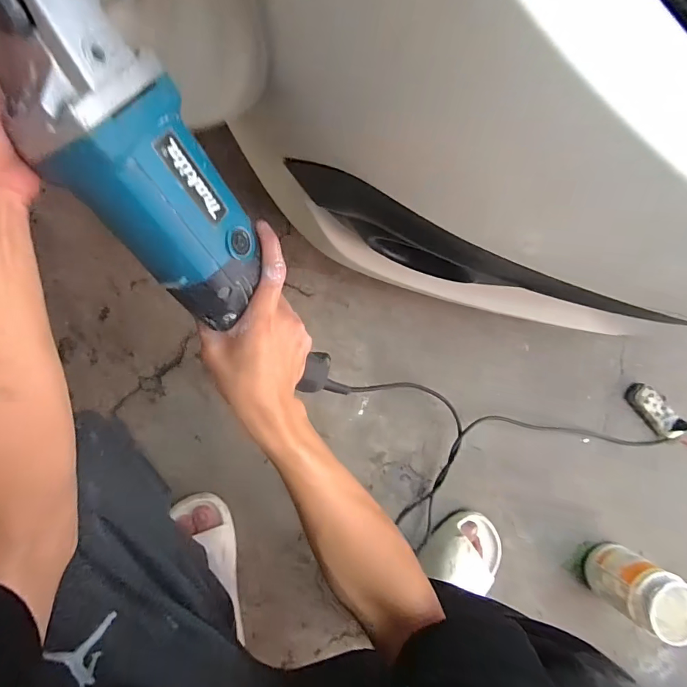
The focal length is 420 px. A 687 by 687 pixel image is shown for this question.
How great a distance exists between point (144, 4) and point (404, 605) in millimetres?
487

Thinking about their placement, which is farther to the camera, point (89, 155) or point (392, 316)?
point (392, 316)

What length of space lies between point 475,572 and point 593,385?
383mm

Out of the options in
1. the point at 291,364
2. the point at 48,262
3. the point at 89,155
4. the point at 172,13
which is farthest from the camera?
the point at 48,262

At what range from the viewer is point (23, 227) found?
0.870 ft

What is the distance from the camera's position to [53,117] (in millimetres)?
215

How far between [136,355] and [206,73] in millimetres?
484

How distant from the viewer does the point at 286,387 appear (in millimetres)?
362

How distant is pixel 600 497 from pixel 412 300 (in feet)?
1.687

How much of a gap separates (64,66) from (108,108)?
2.8 centimetres

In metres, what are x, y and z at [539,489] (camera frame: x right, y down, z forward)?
(0.353, 0.263, 0.804)

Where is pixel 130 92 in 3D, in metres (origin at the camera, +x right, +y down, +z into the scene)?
(-0.126, -0.147, 0.233)

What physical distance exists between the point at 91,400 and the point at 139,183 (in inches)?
19.86

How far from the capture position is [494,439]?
0.768m

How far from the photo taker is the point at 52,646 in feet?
1.017

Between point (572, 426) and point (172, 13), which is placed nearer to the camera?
point (172, 13)

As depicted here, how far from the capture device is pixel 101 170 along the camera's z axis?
0.790 feet

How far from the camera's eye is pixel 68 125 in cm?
21.9

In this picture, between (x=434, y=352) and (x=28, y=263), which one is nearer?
(x=28, y=263)

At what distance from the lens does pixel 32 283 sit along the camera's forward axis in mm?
272

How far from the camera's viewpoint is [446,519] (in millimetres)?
741

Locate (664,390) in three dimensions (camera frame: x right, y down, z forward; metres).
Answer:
(0.588, 0.084, 0.821)

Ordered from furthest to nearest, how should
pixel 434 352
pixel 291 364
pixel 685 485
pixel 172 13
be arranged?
pixel 685 485 > pixel 434 352 > pixel 291 364 > pixel 172 13
